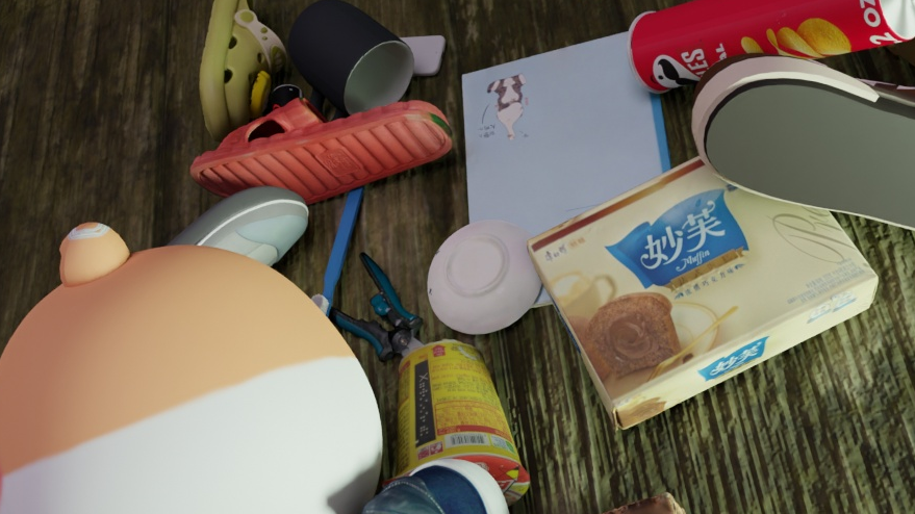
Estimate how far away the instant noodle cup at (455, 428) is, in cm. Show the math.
Edge pixels: (410, 351), (519, 499)
Actual size across the line of sight ≈ 13.8 cm
Apparent size = sqrt((519 - 410)^2 + (499 - 351)^2) = 184 px
Focal length ≈ 960 px
Distance from the camera = focal length * actual size / apparent size = 960 * 13.8 / 184 = 72.0 cm
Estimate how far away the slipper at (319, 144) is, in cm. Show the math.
Edge pixels: (205, 151), (449, 151)
Actual size across the line of sight ≈ 22.1 cm
Apparent size = 449 - 205 = 244 px
Distance from the camera = focal length * actual size / apparent size = 960 * 22.1 / 244 = 87.0 cm
